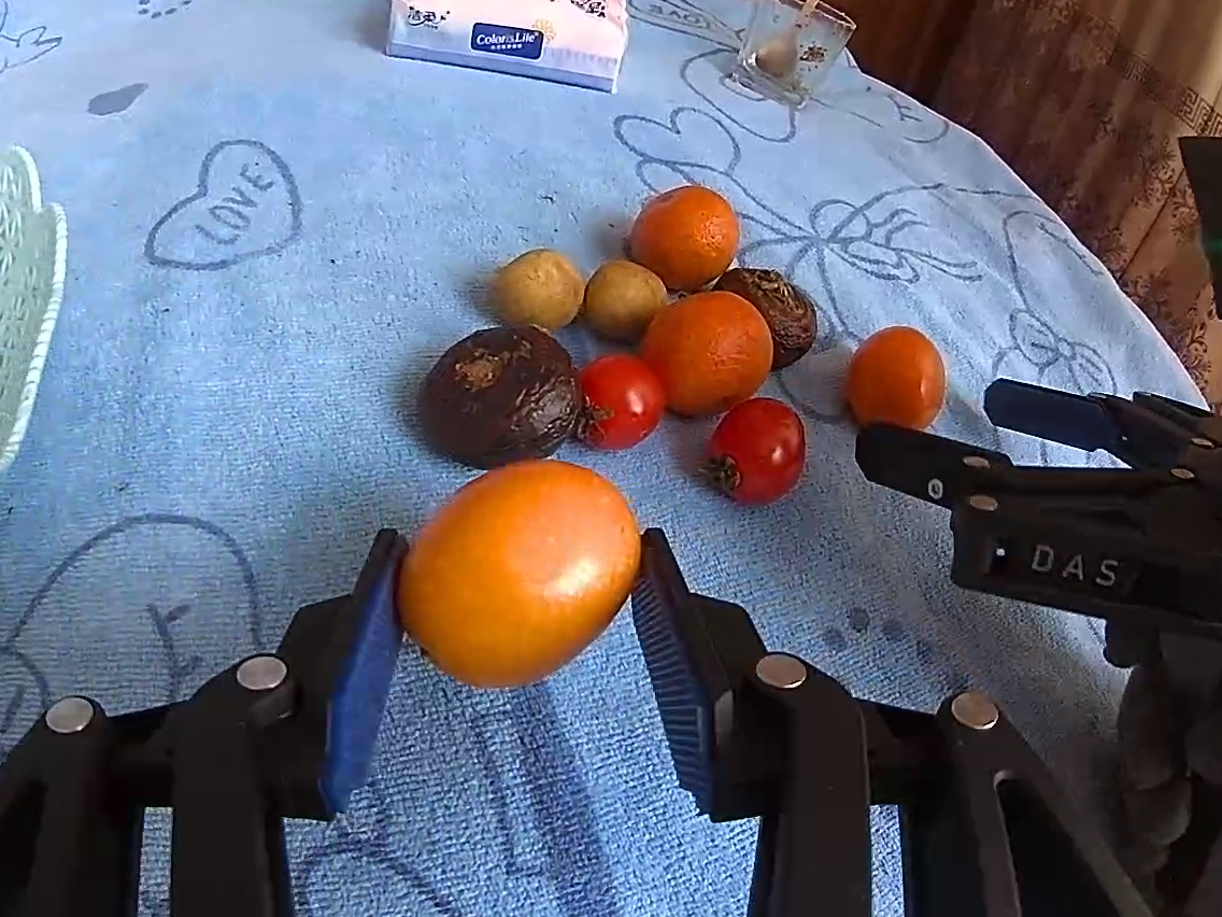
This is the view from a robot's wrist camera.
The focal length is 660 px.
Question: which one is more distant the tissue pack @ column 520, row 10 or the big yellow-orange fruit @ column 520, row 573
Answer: The tissue pack.

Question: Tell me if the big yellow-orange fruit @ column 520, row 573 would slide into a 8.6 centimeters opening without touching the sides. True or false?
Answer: True.

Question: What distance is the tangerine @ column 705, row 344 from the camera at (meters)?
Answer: Around 0.178 meters.

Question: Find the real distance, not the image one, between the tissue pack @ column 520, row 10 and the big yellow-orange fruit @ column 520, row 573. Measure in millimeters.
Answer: Around 309 millimeters.

